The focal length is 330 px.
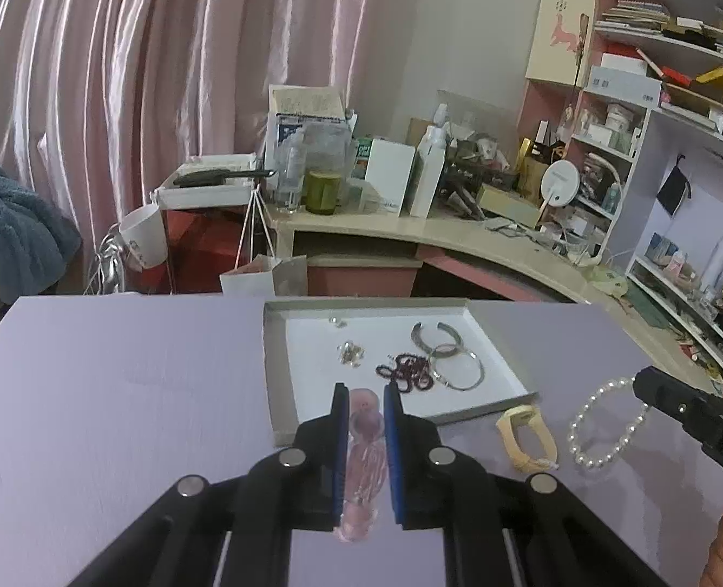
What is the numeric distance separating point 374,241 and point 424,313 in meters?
0.44

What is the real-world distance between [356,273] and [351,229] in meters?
0.14

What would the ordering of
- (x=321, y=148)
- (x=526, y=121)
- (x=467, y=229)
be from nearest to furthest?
(x=321, y=148) → (x=467, y=229) → (x=526, y=121)

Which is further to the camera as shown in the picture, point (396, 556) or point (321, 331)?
point (321, 331)

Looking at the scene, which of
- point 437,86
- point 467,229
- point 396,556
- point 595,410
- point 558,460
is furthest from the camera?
point 437,86

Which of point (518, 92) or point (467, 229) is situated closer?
point (467, 229)

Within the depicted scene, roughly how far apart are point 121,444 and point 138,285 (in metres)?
0.56

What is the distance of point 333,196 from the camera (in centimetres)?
75.2

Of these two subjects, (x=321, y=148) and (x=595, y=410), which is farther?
(x=321, y=148)

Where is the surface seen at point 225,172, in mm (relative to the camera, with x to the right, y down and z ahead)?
(-300, -270, 659)

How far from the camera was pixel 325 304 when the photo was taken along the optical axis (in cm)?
42.6

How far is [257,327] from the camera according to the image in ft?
1.31

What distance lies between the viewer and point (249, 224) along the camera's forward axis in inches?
25.67

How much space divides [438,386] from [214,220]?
68.8 centimetres

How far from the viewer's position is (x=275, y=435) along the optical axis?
25.5cm

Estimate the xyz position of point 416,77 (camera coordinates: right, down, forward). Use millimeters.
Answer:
(183, -737, 943)

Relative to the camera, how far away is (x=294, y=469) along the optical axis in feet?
0.22

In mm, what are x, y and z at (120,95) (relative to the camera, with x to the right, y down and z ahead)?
(-666, -560, 613)

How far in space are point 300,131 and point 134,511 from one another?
2.513ft

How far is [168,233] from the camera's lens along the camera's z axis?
1.989ft

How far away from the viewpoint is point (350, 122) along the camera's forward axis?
2.631ft

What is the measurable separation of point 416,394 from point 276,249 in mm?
490

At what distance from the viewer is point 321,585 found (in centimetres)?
17.0
